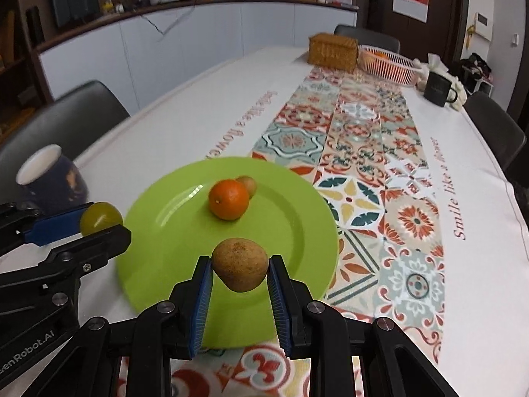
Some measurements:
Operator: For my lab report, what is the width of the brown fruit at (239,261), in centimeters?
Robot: 2.4 cm wide.
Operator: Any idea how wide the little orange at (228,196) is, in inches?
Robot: 1.6 in, roughly.
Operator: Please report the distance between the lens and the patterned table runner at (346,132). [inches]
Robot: I'd estimate 14.5 in.
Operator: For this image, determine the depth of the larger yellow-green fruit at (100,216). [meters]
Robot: 0.131 m.
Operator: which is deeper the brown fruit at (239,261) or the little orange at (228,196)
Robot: The little orange sits farther back.
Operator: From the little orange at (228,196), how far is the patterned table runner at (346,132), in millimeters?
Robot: They're about 266 mm apart.
